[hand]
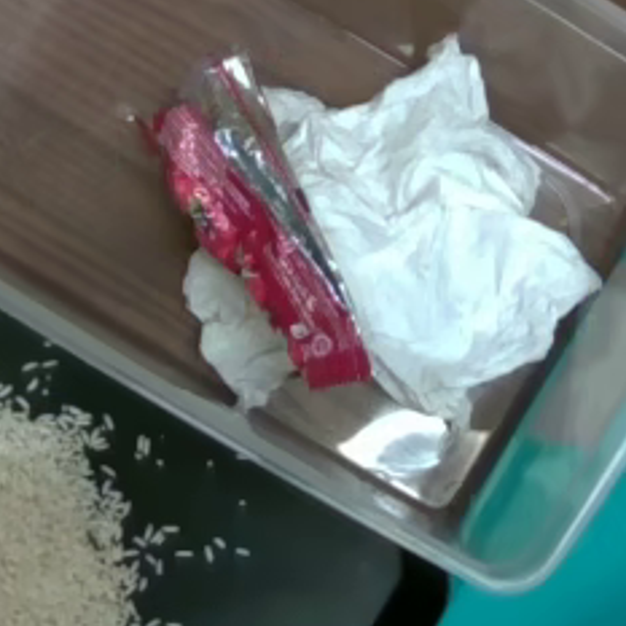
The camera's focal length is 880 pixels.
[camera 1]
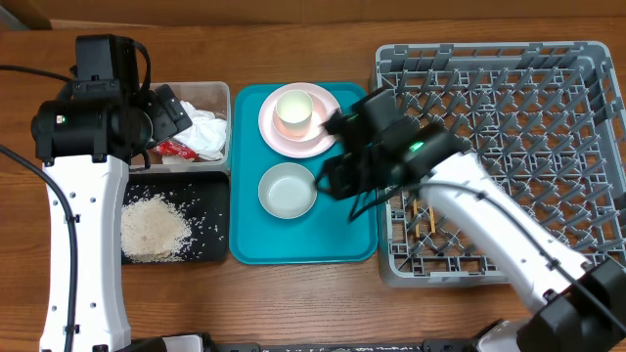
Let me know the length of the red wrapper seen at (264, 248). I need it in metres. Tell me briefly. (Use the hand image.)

Judging from the image, the red wrapper seen at (264, 248) is about 0.120 m long.

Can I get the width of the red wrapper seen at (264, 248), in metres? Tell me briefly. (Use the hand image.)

The span of the red wrapper seen at (264, 248) from edge to edge is 0.039 m.

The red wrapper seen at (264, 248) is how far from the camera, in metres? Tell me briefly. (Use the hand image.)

From the lens, the red wrapper seen at (264, 248) is about 0.322 m away.

